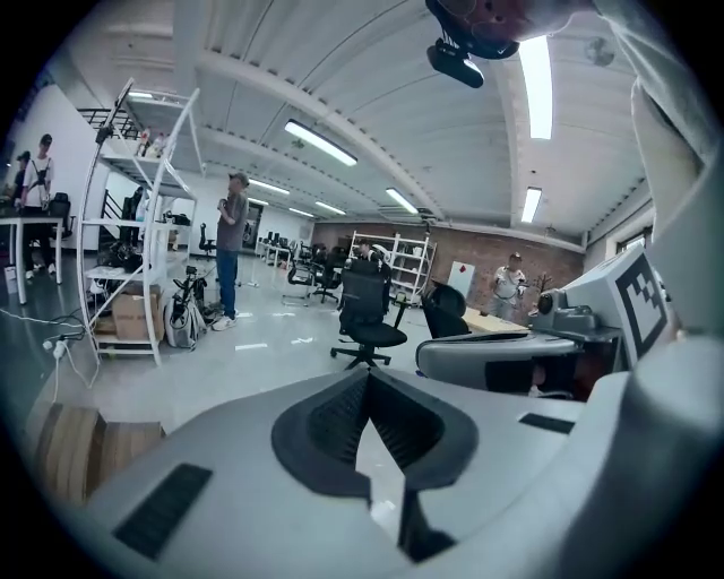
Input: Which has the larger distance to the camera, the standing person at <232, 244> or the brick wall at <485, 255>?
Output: brick wall
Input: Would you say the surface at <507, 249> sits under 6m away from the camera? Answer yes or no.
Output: Yes
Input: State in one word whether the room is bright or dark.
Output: Bright
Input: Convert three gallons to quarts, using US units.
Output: Three US gallons equal 12 quarts.
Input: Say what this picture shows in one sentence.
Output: A wide fisheye view from a gripper shows a bright, open workspace with office chairs, white metal shelves, desks and several people standing around.
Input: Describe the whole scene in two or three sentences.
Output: The view is of a large indoor room with a glossy pale floor, a white ribbed ceiling and long strip lights. Black office chairs stand near the middle, a white shelf unit holding boxes and equipment is on the left, and a brick wall runs along the back. Several people are standing in the room, and the pale gripper with its dark jaws fills the foreground.
